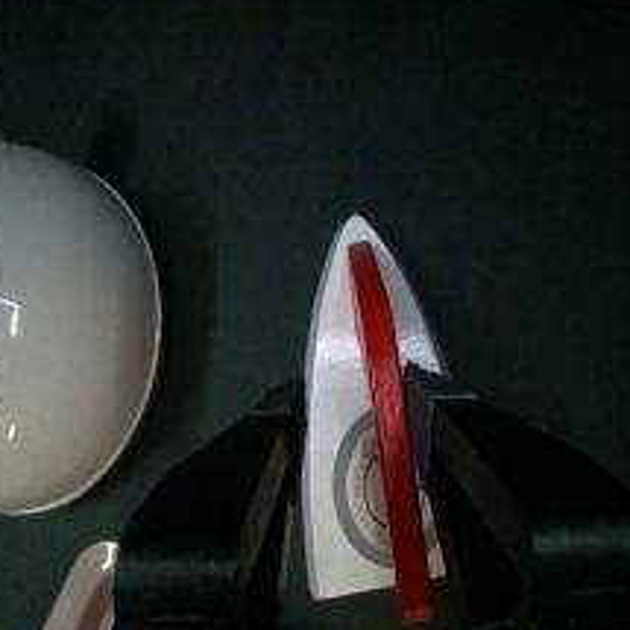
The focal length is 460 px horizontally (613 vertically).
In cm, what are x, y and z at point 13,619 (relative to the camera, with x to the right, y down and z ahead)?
(-13.7, 10.4, 20.8)

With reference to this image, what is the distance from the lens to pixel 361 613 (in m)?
0.194

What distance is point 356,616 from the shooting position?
19.4 cm

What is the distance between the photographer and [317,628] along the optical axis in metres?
0.195

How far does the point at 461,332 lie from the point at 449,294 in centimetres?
1.4

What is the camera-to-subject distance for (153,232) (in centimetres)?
22.3

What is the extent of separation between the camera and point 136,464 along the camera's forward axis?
0.689 ft

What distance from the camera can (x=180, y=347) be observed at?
21.5 centimetres

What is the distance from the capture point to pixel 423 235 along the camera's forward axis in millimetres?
211

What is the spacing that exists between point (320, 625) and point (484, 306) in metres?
0.128

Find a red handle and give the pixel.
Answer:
(391, 411)

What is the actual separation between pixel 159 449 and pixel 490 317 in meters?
0.156

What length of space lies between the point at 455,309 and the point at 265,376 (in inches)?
3.50

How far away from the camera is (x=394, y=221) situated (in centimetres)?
21.3

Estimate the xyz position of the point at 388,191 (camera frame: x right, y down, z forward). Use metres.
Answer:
(0.034, -0.043, 0.215)
